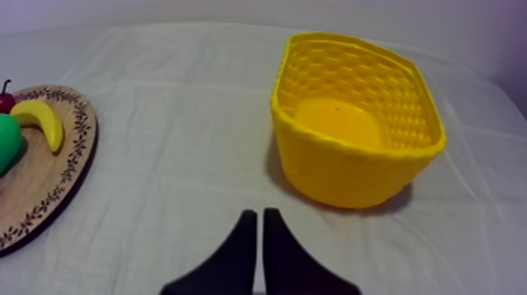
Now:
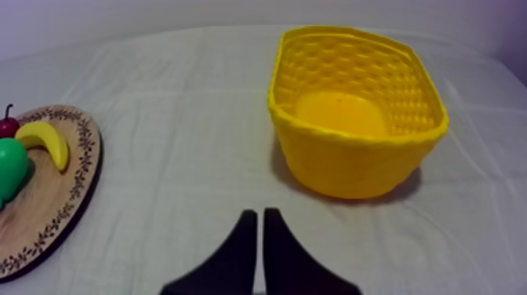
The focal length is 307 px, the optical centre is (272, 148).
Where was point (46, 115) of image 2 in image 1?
[43, 95]
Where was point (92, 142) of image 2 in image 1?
[88, 126]
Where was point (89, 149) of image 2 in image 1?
[84, 133]
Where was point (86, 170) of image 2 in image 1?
[80, 154]
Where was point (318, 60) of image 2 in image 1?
[321, 66]
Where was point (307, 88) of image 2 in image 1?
[307, 93]
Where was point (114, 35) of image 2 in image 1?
[118, 21]
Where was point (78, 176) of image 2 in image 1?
[71, 159]
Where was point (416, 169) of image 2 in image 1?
[409, 183]
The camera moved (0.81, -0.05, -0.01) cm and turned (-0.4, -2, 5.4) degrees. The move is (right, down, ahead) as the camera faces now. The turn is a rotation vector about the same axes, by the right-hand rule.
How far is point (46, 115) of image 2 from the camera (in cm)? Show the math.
Same point in image 1: (43, 95)
Lens distortion: too large to triangulate
Estimated depth: about 39.5 cm
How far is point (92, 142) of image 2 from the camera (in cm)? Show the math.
Same point in image 1: (88, 126)
Lens distortion: too large to triangulate
Estimated depth: about 34.8 cm
